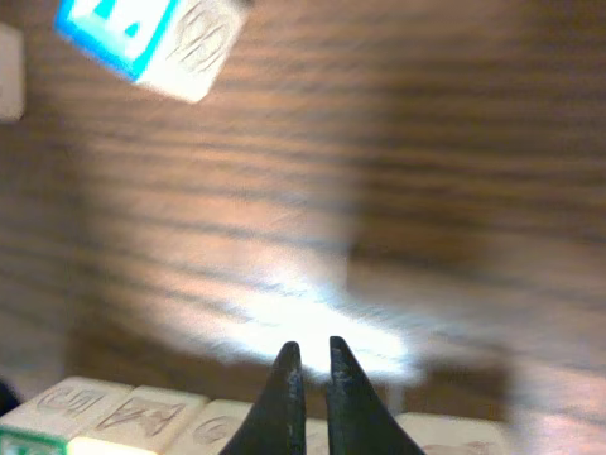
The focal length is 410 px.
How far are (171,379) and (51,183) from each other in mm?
82

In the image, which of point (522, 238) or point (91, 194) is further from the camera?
point (91, 194)

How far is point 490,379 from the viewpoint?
0.114m

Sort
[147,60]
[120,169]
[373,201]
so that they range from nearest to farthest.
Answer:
[147,60], [373,201], [120,169]

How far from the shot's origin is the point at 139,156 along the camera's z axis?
0.135 metres

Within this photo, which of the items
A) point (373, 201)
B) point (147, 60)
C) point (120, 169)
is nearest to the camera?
point (147, 60)

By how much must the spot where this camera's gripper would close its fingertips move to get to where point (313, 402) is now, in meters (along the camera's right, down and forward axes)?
(0.004, 0.021, 0.034)

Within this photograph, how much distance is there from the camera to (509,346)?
0.367ft

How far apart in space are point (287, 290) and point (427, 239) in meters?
0.044

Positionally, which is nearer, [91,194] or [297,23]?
[297,23]

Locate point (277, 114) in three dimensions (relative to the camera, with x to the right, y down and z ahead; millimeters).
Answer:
(-8, -33, 121)

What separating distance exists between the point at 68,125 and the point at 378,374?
0.131m

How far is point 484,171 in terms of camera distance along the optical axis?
10.8 cm

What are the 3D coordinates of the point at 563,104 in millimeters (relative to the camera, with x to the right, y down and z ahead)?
(65, -31, 101)

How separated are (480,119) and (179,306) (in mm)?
108

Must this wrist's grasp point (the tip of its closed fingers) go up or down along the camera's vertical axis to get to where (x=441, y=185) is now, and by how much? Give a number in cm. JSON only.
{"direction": "up", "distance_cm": 4.6}

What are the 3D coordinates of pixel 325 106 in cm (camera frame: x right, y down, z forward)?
(0.6, -3.4, 11.7)

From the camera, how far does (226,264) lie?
0.131 meters

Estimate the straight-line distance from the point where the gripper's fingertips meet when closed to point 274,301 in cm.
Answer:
3.6

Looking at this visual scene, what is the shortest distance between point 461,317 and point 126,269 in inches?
4.30

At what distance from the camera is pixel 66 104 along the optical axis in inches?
5.49

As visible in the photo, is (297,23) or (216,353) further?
(216,353)

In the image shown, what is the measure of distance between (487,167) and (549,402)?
0.066 metres

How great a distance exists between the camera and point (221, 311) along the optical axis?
13.4 centimetres

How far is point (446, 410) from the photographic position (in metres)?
0.118

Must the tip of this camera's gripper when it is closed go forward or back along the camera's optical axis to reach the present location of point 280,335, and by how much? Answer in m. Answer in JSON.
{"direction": "forward", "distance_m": 0.034}

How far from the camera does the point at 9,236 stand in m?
0.154
